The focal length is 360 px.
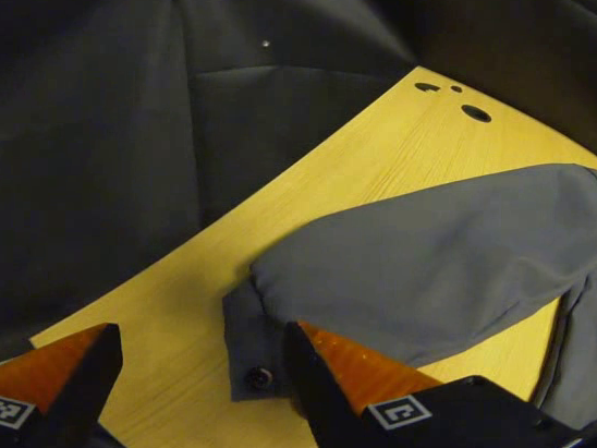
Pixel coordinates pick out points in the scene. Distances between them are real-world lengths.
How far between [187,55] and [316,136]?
0.318 metres

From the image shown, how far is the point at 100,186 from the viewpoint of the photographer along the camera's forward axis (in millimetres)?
518

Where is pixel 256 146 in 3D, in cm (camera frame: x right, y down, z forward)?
(-8.0, -17.2, 66.9)

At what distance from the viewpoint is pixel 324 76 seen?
0.610m

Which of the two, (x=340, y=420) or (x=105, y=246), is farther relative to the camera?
(x=105, y=246)

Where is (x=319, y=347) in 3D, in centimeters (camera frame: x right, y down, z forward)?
(1.2, 5.9, 14.0)

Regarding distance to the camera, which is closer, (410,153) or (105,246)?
(410,153)

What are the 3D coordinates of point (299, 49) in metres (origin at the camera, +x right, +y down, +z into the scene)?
(0.017, -0.351, 0.561)

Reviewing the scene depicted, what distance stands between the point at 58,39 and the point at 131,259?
496 millimetres

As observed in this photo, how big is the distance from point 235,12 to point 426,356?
59.3 cm

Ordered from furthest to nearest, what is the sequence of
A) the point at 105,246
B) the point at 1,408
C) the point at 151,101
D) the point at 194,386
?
the point at 105,246 > the point at 151,101 > the point at 194,386 > the point at 1,408

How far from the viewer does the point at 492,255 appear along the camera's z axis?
26.9 centimetres

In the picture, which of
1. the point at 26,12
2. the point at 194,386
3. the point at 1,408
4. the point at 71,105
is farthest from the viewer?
the point at 71,105

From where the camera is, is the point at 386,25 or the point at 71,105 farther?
the point at 386,25

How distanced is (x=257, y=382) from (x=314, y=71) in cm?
60.0

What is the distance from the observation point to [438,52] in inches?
21.70

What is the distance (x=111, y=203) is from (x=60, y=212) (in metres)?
0.096

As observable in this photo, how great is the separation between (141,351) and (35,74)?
44.6 cm

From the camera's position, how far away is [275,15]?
503 mm

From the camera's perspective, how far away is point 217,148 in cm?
63.1

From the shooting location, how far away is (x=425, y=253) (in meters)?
0.259

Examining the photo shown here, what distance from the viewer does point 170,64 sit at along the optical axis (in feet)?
1.589

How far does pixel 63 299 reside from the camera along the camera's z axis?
580mm
